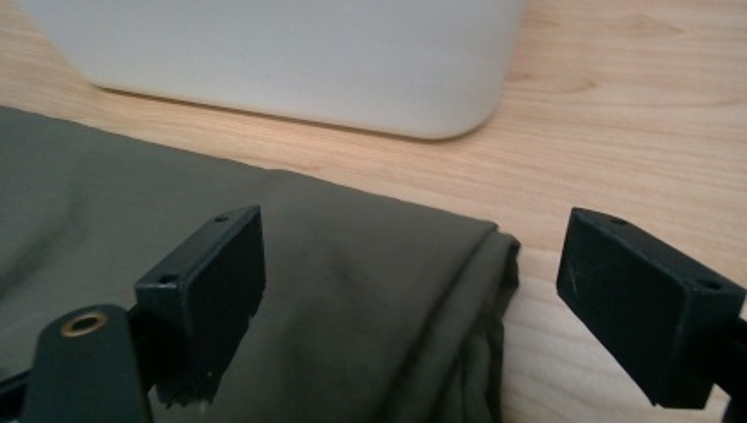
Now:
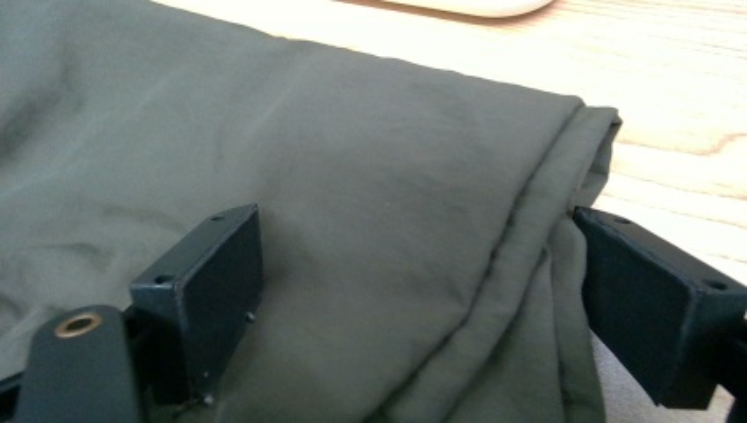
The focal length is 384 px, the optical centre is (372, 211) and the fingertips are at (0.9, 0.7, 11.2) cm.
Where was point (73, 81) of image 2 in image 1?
[79, 216]
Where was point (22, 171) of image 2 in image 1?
[29, 296]
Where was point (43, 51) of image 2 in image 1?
[55, 193]
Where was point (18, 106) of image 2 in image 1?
[30, 242]
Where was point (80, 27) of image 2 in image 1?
[88, 170]
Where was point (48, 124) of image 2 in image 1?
[55, 255]
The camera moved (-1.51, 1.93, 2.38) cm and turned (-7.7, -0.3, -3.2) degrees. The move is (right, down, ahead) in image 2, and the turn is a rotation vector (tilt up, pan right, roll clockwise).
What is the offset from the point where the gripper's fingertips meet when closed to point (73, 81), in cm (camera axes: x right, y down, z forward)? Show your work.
In image 1: (79, 216)
Lens distortion: small
Without the rotation = (79, 216) rotated by (7.7, 0.3, 3.2) degrees = (81, 148)
Disparity in y = 148 - 81 = 67 px
Pixels from centre = 148 - 211 = -63 px
Depth = (focal length * move down - pixels from centre * move ahead) / disparity = (384 * 1.93 - (-63) * 2.38) / 67 = (741.12 - (-149.94)) / 67 = 891.06 / 67 = 13.3 cm
Right of the camera = (x - centre x) * depth / focal length = (73 - 372) * 13.3 / 384 = -10.4 cm
Down from the camera = (y - centre y) * depth / focal length = (81 - 211) * 13.3 / 384 = -4.5 cm
From the fingertips = (right, down, depth) - fingertips = (-10.4, -4.5, 13.3) - (0.9, 0.7, 11.2) = (-11.3, -5.2, 2.1) cm
Is that point where the fingertips would close? no
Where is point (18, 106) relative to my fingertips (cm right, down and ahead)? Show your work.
In image 1: (30, 242)
Lens distortion: small
Without the rotation = (30, 242) rotated by (7.7, 0.3, 3.2) degrees = (33, 171)
Disparity in y = 171 - 106 = 65 px
Pixels from centre = 171 - 211 = -40 px
Depth = (focal length * move down - pixels from centre * move ahead) / disparity = (384 * 1.93 - (-40) * 2.38) / 65 = (741.12 - (-95.2)) / 65 = 836.32 / 65 = 12.9 cm
Right of the camera = (x - centre x) * depth / focal length = (18 - 372) * 12.9 / 384 = -11.9 cm
Down from the camera = (y - centre y) * depth / focal length = (106 - 211) * 12.9 / 384 = -3.5 cm
From the fingertips = (right, down, depth) - fingertips = (-11.9, -3.5, 12.9) - (0.9, 0.7, 11.2) = (-12.8, -4.2, 1.7) cm
Is that point where the fingertips would close? no
